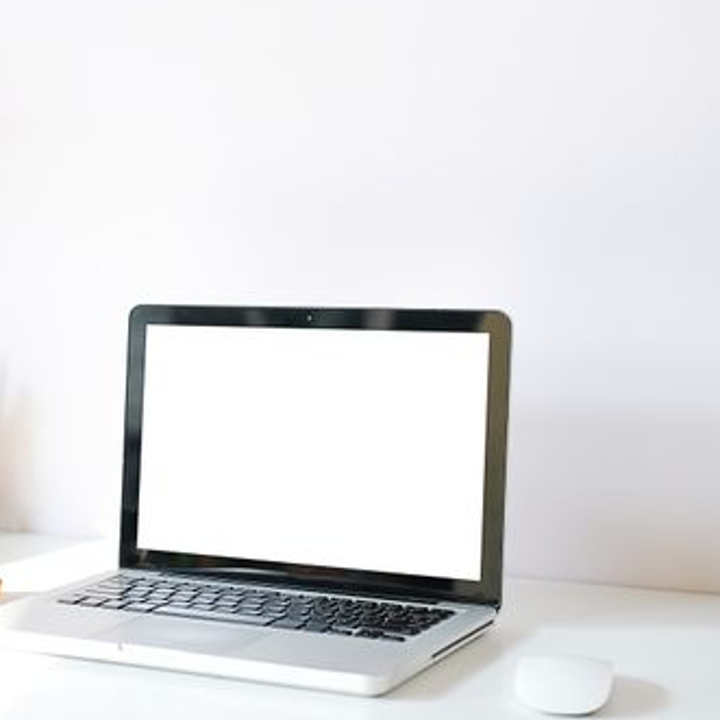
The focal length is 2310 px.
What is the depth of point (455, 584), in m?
1.731
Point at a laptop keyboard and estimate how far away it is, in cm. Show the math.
Location: (259, 607)
Edge pixels: (59, 599), (447, 616)
Size in pixels = √((447 - 59)² + (616 - 599)²) = 388 px
Real size ≈ 28.8 cm
Distance from the camera = focal length · real size / size in pixels = 2310 · 28.8 / 388 = 171.5 cm
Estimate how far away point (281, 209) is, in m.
1.950
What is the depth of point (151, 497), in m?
1.846
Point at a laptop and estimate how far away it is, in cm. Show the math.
Location: (301, 497)
Edge pixels: (18, 644), (505, 383)
Size in pixels = √((505 - 18)² + (644 - 383)²) = 553 px
Real size ≈ 42.2 cm
Distance from the camera = focal length · real size / size in pixels = 2310 · 42.2 / 553 = 176.3 cm
